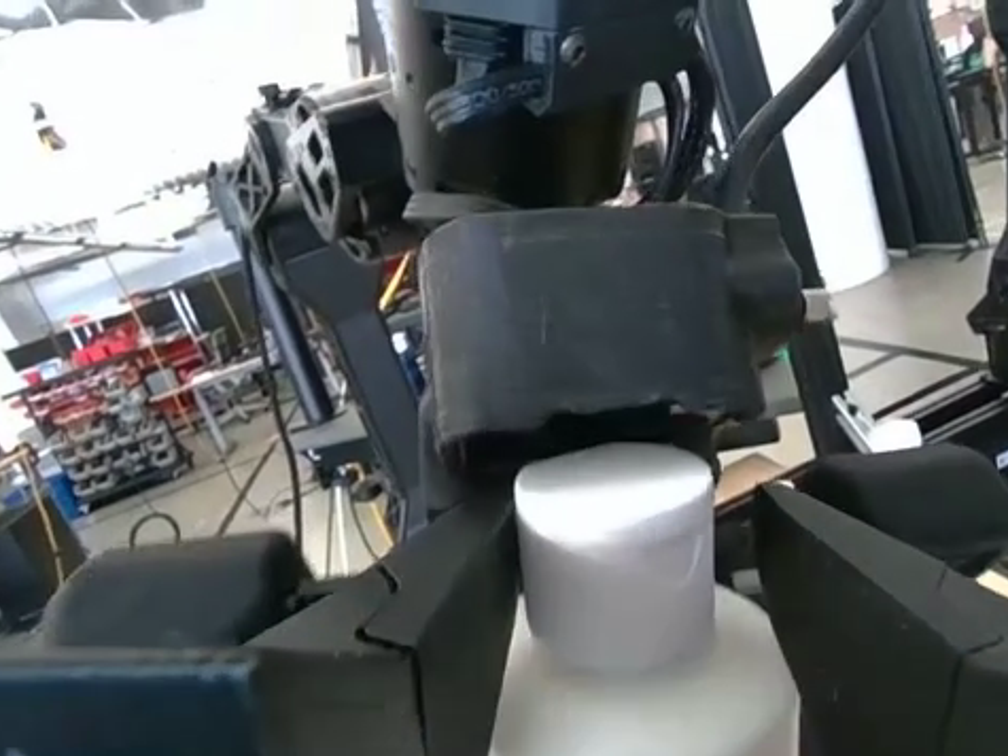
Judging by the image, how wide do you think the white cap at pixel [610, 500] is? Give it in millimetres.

26 mm

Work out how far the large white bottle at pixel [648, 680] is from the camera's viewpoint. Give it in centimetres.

9.6 cm

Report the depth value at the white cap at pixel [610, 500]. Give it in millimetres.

93 mm

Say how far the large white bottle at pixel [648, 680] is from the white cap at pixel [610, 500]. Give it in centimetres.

2.6 cm

